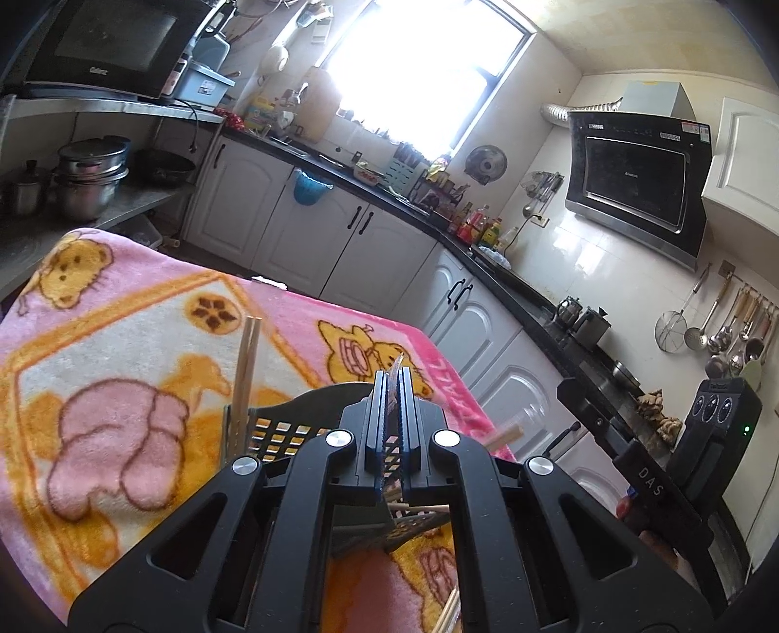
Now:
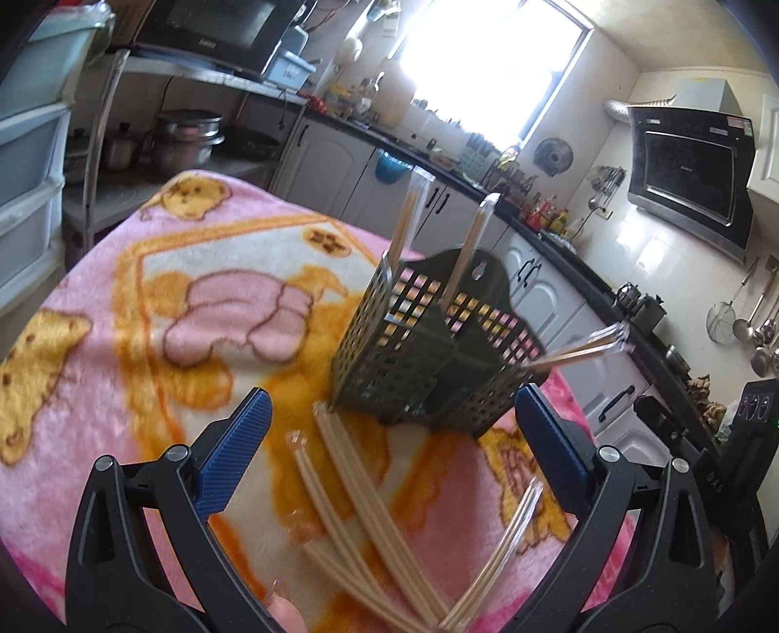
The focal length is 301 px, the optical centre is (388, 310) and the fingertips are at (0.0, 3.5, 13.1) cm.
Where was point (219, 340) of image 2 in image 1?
[94, 488]
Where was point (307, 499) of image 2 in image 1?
out of view
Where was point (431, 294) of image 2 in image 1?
[302, 436]
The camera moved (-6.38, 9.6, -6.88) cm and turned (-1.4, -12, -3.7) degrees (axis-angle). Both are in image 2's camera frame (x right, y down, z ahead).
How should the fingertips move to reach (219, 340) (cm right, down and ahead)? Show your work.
Same point in image 1: (94, 488)
Lens distortion: too large to triangulate
Depth by eye ≈ 22.9 cm
Right of the camera ≈ -14.5 cm
Down from the camera ≈ 2.5 cm
Offset = (right, down, depth) − fingertips = (-14.5, 2.5, 22.9) − (0.0, 3.5, 13.1) = (-14.5, -1.0, 9.8) cm
Is that point where the fingertips would close? no
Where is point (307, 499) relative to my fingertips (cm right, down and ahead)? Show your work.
Same point in image 1: out of view, so can't triangulate
Depth by eye ≈ 17.1 cm
Right of the camera ≈ -5.6 cm
Down from the camera ≈ 12.9 cm
Offset = (right, down, depth) − fingertips = (-5.6, 12.9, 17.1) − (0.0, 3.5, 13.1) = (-5.6, 9.4, 4.0) cm
Is that point where the fingertips would close? no
